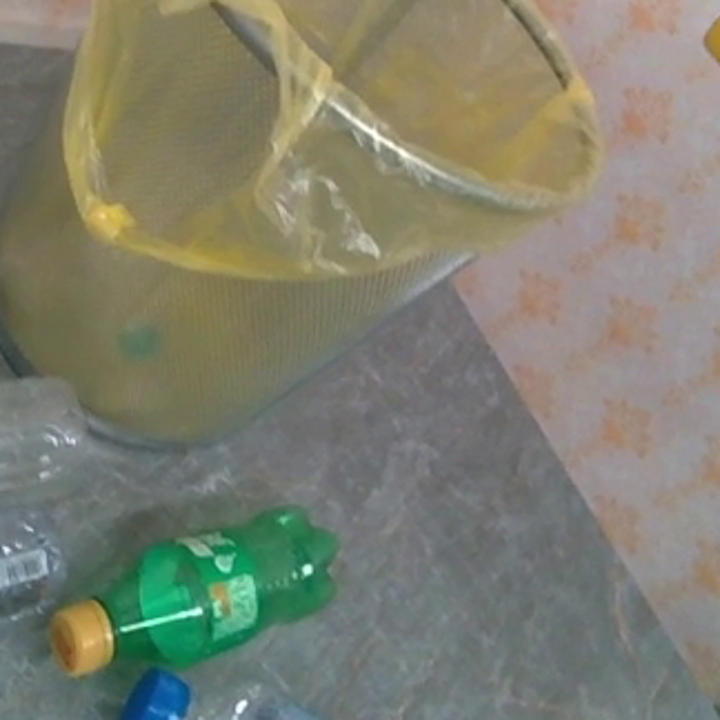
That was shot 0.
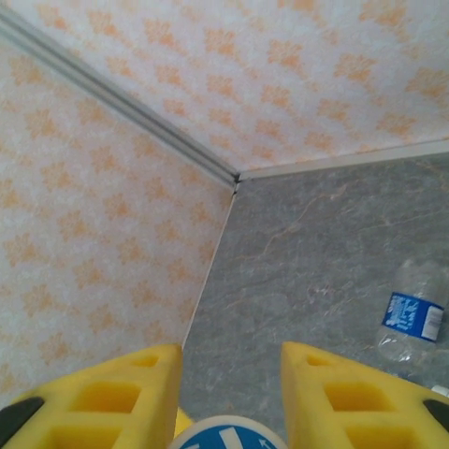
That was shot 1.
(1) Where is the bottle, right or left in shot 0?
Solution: left
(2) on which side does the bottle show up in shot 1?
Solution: right
